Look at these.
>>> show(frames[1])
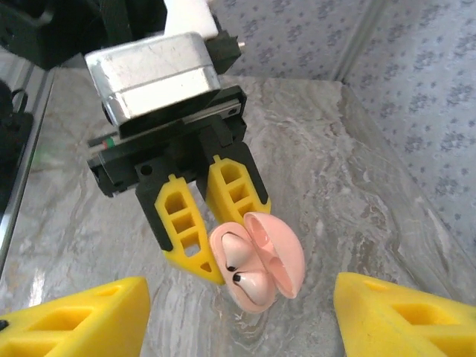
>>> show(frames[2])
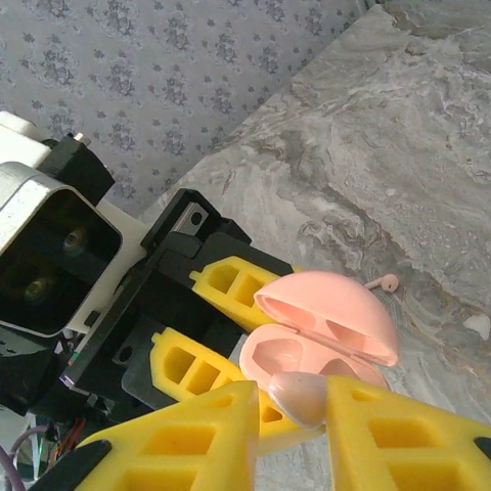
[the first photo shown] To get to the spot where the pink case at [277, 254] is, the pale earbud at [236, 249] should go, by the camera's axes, 0.020 m to the right, 0.003 m down and 0.000 m forward.
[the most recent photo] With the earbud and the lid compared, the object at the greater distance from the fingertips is the earbud.
